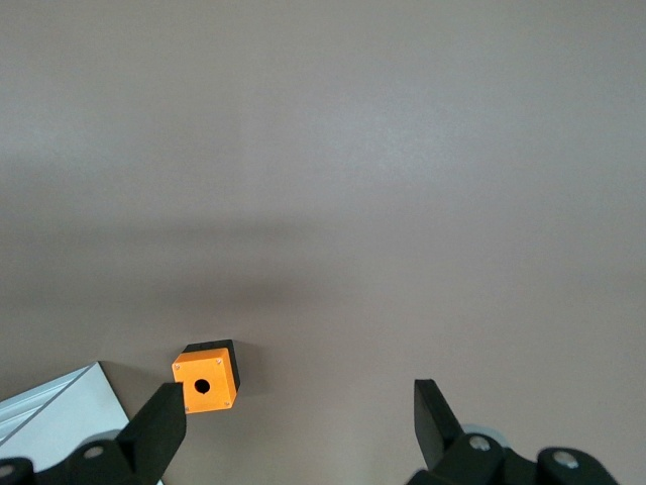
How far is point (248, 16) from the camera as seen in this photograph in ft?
1.70

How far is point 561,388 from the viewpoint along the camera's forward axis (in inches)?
24.33

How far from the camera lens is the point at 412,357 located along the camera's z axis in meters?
0.61

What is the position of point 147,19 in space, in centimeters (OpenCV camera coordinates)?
(-23.8, -30.0, 51.8)

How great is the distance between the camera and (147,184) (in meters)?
0.56

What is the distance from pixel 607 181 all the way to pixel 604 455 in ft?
1.48

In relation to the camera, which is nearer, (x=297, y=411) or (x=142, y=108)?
(x=142, y=108)

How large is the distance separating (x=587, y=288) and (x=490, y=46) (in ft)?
1.26

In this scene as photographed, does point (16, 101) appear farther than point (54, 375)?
No

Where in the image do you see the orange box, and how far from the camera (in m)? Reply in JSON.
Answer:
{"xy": [206, 379], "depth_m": 0.541}

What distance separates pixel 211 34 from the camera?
52.2cm

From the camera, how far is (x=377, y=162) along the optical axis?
554mm

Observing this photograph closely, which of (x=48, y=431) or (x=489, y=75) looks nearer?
(x=48, y=431)

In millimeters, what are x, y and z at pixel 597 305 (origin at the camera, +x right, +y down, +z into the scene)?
(416, 94, 593)

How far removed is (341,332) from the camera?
1.969 ft

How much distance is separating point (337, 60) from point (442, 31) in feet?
0.48

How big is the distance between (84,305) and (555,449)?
653 millimetres

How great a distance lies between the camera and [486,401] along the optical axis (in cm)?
62.2
